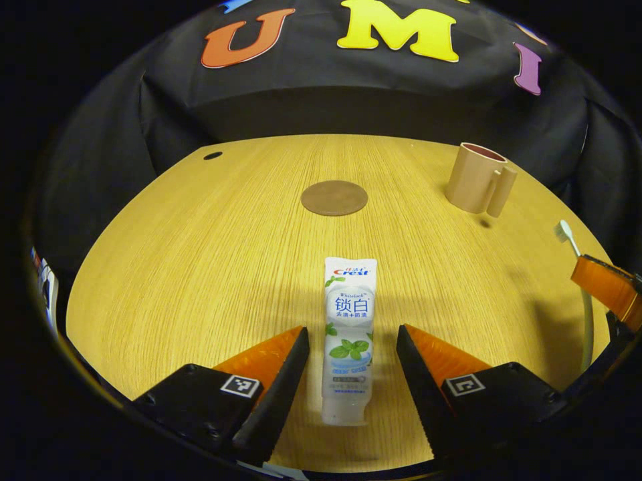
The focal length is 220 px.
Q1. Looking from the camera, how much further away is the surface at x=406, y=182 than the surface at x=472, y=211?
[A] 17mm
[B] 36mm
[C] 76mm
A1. C

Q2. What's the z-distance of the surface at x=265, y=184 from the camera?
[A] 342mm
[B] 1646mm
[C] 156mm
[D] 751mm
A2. A

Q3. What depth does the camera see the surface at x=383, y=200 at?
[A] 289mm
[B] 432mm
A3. A

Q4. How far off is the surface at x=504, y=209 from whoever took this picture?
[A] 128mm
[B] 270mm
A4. B

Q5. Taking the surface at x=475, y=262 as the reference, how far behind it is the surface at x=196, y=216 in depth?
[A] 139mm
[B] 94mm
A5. B

